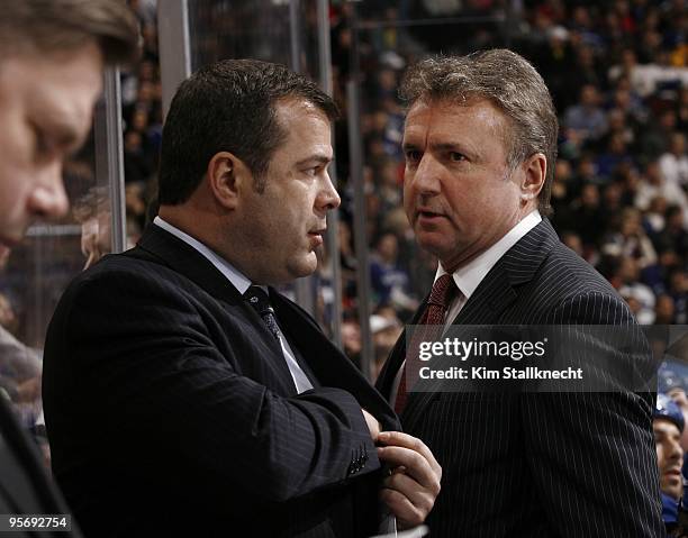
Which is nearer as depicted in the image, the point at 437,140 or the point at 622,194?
the point at 437,140

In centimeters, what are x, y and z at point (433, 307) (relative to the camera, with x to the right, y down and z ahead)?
(18, 8, 217)

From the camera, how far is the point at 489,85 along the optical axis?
206 centimetres

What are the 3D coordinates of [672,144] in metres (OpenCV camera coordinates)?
(3.40, -1.29, 11.06)

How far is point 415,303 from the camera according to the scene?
424 centimetres

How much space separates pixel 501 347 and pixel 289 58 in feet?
4.88

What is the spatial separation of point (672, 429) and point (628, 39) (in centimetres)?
1058

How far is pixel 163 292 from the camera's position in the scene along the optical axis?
1463 millimetres

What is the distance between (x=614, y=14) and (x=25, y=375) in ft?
37.6

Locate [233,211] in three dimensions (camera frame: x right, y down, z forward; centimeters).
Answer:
(-17, -9, 163)

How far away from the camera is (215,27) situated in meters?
2.60

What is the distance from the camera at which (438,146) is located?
2094 millimetres

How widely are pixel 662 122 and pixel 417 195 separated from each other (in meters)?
9.79

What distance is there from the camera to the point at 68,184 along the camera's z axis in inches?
82.8

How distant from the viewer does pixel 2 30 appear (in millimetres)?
907

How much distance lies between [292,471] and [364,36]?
2.99 metres

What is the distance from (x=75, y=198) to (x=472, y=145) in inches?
31.1

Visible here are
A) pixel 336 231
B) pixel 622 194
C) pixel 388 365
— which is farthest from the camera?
pixel 622 194

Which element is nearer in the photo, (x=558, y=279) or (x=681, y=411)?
(x=558, y=279)

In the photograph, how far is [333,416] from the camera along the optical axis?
4.88 feet

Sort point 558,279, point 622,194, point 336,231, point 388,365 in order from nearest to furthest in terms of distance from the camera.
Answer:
1. point 558,279
2. point 388,365
3. point 336,231
4. point 622,194

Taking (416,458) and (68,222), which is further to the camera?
(68,222)

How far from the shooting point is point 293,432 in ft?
4.61
